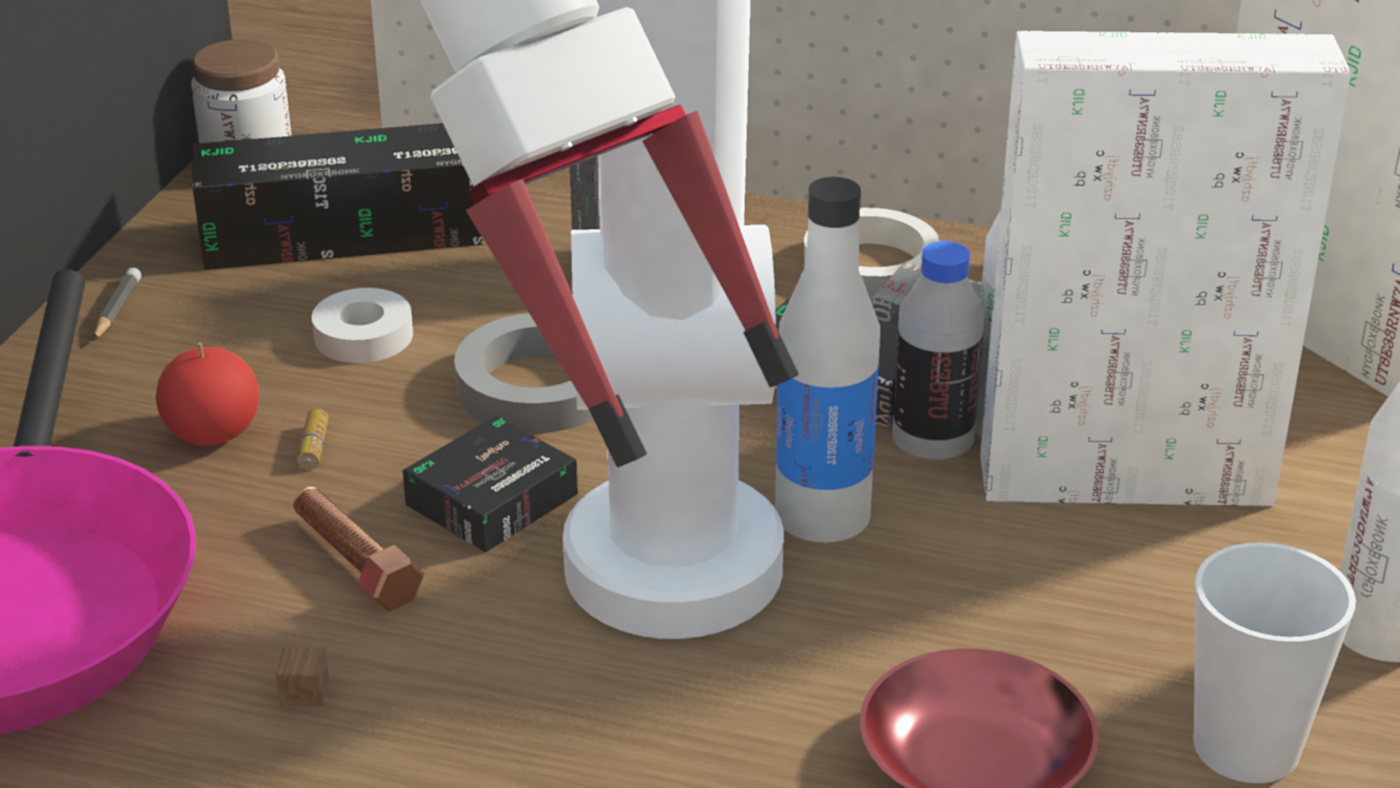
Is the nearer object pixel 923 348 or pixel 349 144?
pixel 923 348

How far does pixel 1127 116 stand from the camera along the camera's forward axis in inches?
49.69

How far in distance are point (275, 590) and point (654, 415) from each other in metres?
0.270

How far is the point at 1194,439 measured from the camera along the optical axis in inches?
54.49

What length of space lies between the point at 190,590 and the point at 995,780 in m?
0.493

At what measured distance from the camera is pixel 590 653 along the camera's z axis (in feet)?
4.246

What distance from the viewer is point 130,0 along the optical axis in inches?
65.48

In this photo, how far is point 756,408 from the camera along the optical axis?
59.17 inches

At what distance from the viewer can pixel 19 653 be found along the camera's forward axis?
128.8cm

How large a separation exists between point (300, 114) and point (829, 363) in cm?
215.8

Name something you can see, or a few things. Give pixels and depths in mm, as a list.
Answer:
- cup (1259, 672): 1152 mm
- bowl (978, 723): 1239 mm

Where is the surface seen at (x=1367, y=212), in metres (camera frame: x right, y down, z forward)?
(0.440, -0.120, 1.476)

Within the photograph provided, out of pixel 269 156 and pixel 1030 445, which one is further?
pixel 269 156

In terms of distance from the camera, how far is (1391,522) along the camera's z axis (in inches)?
48.78

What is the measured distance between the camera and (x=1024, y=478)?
140.4 centimetres

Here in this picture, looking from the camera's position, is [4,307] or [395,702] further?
[4,307]

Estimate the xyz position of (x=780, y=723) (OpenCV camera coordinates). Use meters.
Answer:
(0.045, 0.183, 1.245)

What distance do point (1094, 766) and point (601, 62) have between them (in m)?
0.557
